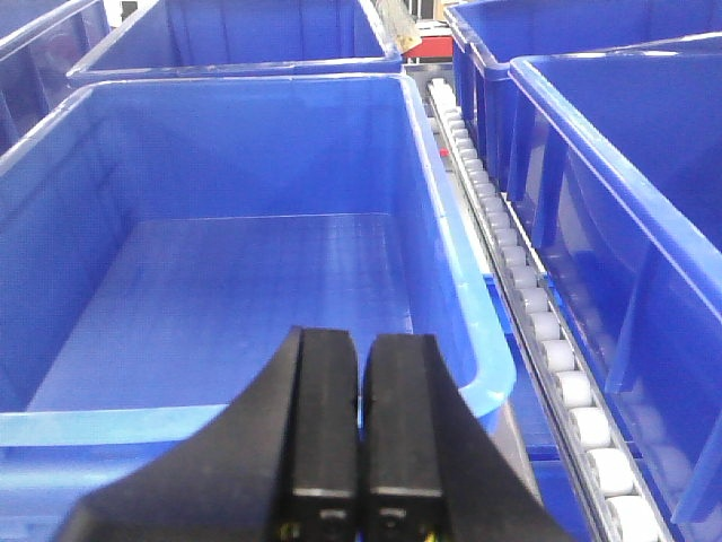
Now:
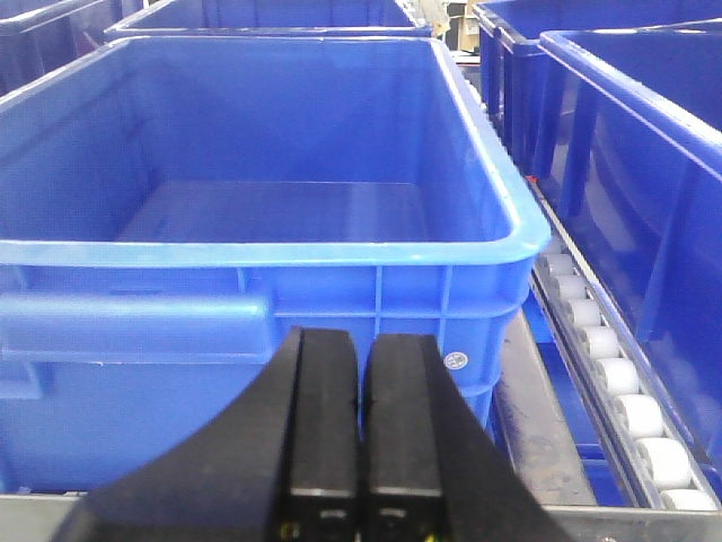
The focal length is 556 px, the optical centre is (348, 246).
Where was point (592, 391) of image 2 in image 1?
[567, 441]
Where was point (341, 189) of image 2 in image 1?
[318, 221]
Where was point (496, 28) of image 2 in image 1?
[468, 44]
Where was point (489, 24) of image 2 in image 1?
[460, 37]
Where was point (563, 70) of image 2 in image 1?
[532, 105]
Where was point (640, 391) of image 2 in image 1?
[611, 441]
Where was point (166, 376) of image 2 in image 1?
hidden
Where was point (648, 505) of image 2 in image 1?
out of view
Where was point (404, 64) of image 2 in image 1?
[375, 101]
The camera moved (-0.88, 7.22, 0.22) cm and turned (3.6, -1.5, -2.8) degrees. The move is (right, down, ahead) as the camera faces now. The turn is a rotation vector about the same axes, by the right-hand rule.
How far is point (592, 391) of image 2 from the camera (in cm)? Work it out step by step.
Same point in image 1: (567, 441)
Lens distortion: small
Corrected for the turn = (567, 441) rotated by (-3.6, 1.5, 2.8) degrees = (579, 495)
Parallax in y = 495 − 391 = 104 px
Pixels from centre = 495 − 246 = 249 px
Depth = (focal length × move down − pixels from centre × move ahead) / parallax = (556 × 7.22 − 249 × 0.22) / 104 = (4014.32 − 54.78) / 104 = 3959.54 / 104 = 38.1 cm
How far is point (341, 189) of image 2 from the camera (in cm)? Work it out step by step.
Same point in image 1: (318, 221)
Lens distortion: small
Corrected for the turn = (318, 221) rotated by (-3.6, 1.5, 2.8) degrees = (333, 255)
Parallax in y = 255 − 189 = 66 px
Pixels from centre = 255 − 246 = 9 px
Depth = (focal length × move down − pixels from centre × move ahead) / parallax = (556 × 7.22 − 9 × 0.22) / 66 = (4014.32 − 1.98) / 66 = 4012.34 / 66 = 60.8 cm
